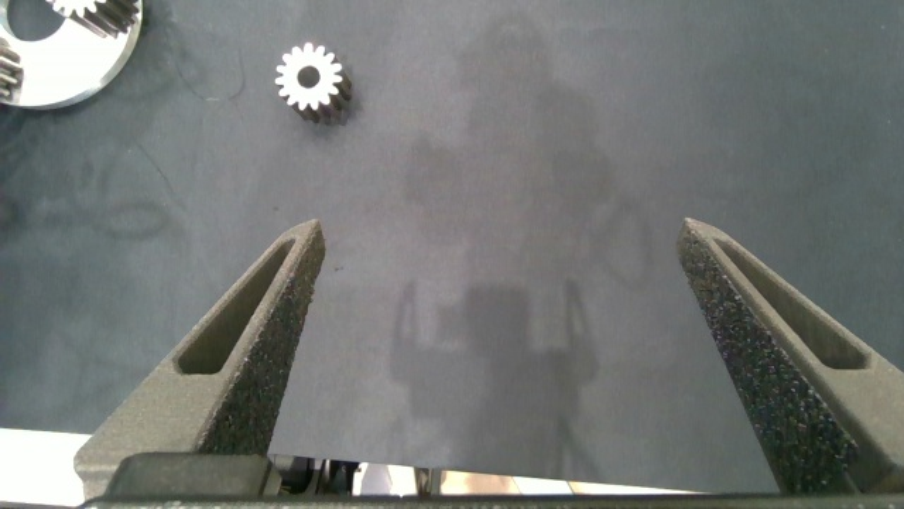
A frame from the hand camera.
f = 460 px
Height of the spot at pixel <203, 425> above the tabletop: 9.1 in
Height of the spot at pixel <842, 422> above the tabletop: 9.0 in
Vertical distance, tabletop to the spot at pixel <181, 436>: 9.2 in
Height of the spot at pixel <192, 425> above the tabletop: 9.1 in
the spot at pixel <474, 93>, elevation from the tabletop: 0.0 in
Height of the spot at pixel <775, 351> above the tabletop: 8.4 in
